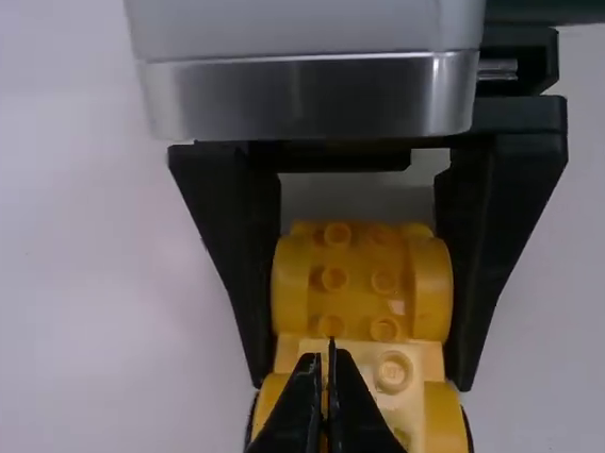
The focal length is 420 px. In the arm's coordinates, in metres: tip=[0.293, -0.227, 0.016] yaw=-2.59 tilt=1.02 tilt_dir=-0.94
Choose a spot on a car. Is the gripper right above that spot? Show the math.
Car: at (364, 294)
Spot straight below the gripper: (339, 411)
Gap right in the picture ≈ 0.011 m
Gap up in the picture ≈ 0.030 m
Picture right, in the arm's axes = (cos(yaw), sin(yaw)) = (cos(-2.59), sin(-2.59)) = (-0.852, -0.524)
Picture up, in the arm's axes = (-sin(yaw), cos(yaw)) = (0.524, -0.852)
Move = gap right × picture right + gap up × picture up = 0.011 × (-0.852, -0.524) + 0.030 × (0.524, -0.852) = (0.006, -0.031) m
Target = tip + move = (0.293, -0.227) + (0.006, -0.031) = (0.299, -0.258) m
Distance to move = √(0.006² + (-0.031)²) = 0.032 m
Lined up (within 0.02 m)? 0.032 ≥ 0.02, so no
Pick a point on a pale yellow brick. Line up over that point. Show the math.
Pale yellow brick: at (391, 367)
Spot straight below the gripper: (339, 411)
Gap right in the picture ≈ 0.017 m
Gap up in the picture ≈ 0.007 m
Picture right, in the arm's axes = (cos(yaw), sin(yaw)) = (cos(-2.59), sin(-2.59)) = (-0.852, -0.524)
Picture up, in the arm's axes = (-sin(yaw), cos(yaw)) = (0.524, -0.852)
Move = gap right × picture right + gap up × picture up = 0.017 × (-0.852, -0.524) + 0.007 × (0.524, -0.852) = (-0.011, -0.015) m
Target = tip + move = (0.293, -0.227) + (-0.011, -0.015) = (0.282, -0.242) m
Distance to move = √((-0.011)² + (-0.015)²) = 0.019 m
Lined up before the move (within 0.02 m)? 0.019 < 0.02, so yes
